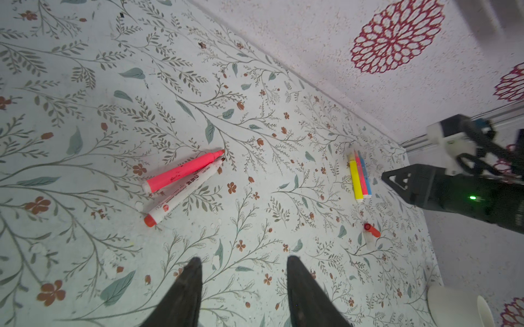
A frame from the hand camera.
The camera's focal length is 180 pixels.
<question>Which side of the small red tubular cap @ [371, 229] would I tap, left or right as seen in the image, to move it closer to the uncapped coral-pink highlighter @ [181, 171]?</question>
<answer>Right.</answer>
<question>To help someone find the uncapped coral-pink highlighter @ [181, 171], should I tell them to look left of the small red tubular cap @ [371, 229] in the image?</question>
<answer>Yes.</answer>
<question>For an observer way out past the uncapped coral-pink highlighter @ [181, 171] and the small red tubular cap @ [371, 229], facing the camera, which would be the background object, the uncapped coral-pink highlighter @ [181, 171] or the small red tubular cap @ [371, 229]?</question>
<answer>The uncapped coral-pink highlighter.</answer>
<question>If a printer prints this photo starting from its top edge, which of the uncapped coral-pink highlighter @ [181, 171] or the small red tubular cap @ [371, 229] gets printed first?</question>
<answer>The uncapped coral-pink highlighter.</answer>
